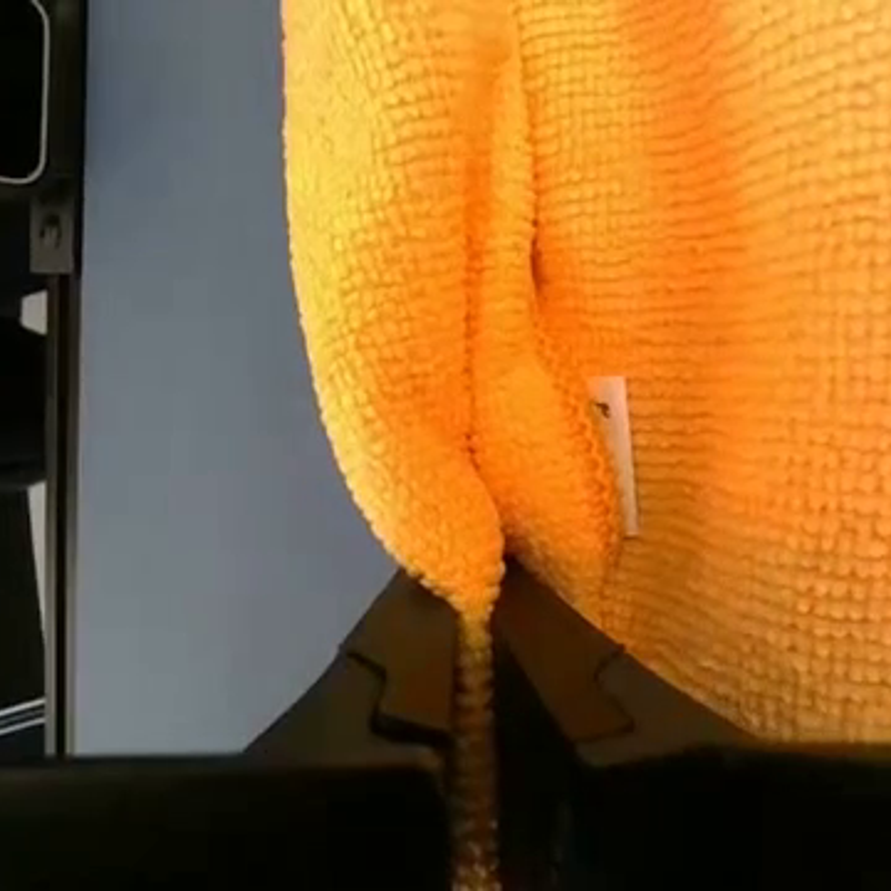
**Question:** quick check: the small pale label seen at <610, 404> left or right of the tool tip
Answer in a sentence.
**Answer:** That's right.

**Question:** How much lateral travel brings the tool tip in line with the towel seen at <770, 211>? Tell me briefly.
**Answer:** Approximately 3.2 centimeters right.

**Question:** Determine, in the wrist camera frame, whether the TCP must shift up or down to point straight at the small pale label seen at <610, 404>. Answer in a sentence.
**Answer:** That's a move up.

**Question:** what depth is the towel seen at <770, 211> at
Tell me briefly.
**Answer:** Approximately 8.6 centimeters.

